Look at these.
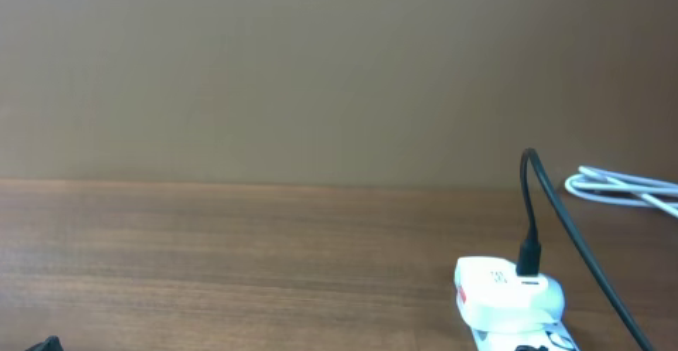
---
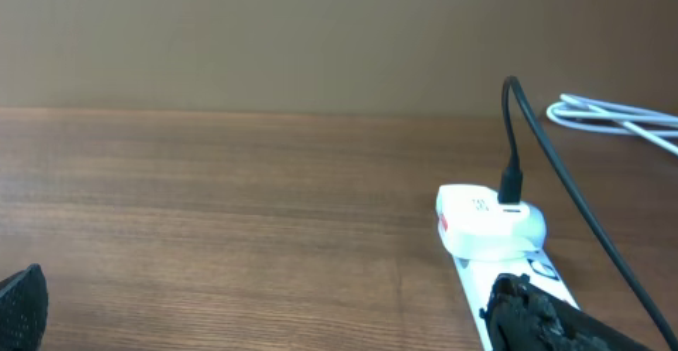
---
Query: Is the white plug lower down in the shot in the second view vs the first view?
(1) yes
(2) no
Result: (2) no
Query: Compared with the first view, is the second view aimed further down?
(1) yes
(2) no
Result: (1) yes
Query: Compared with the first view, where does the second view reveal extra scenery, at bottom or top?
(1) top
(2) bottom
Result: (2) bottom
